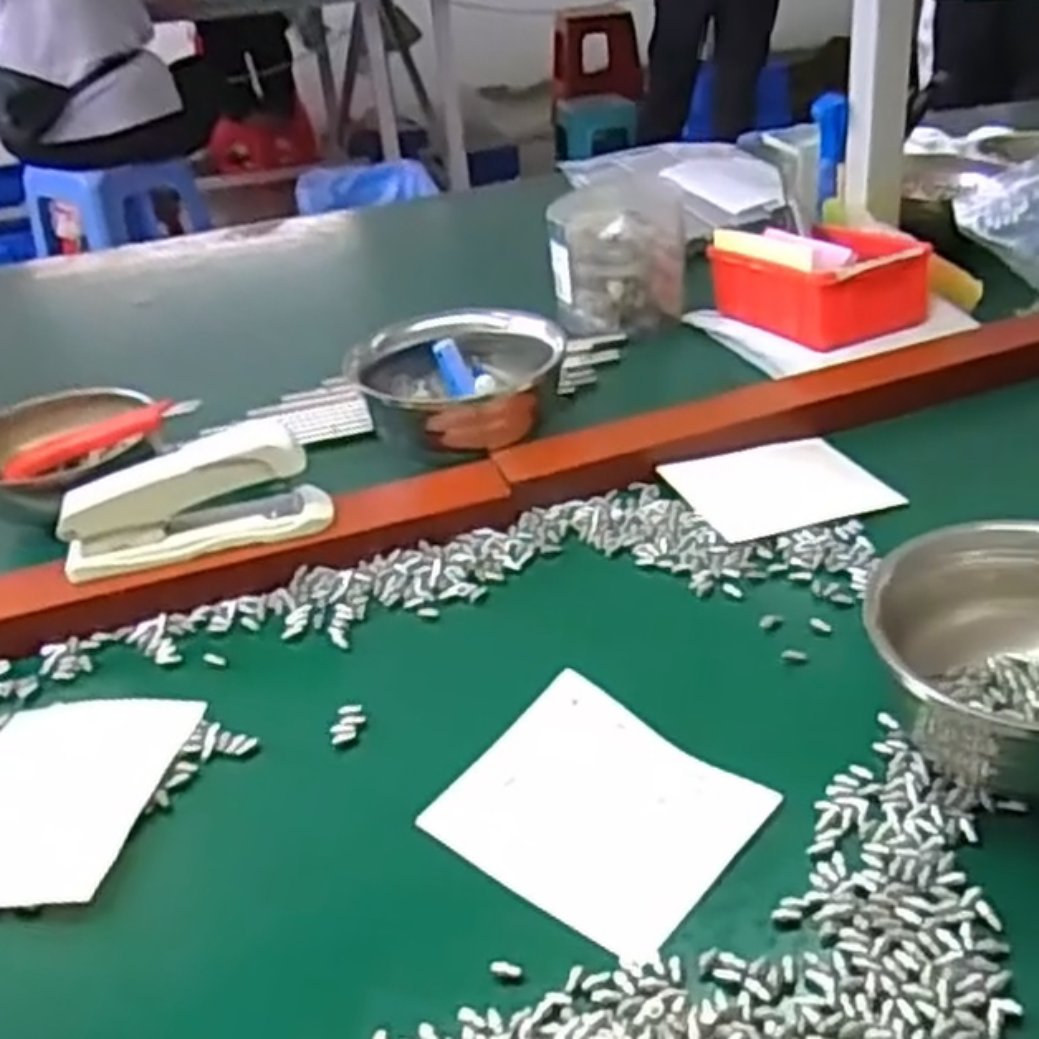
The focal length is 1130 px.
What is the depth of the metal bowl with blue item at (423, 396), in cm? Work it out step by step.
Opposite edges: (343, 368), (562, 368)
Actual span: about 13.0 cm
Span in pixels = 562 - 343 = 219 px
Distance from the camera = focal length * actual span / span in pixels = 1130 * 13.0 / 219 = 67.1 cm
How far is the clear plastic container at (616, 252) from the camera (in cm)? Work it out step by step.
Opposite edges: (618, 176), (617, 332)
Actual span: about 11.4 cm
Span in pixels = sqrt((618 - 617)^2 + (332 - 176)^2) = 156 px
Distance from the camera = focal length * actual span / span in pixels = 1130 * 11.4 / 156 = 82.6 cm
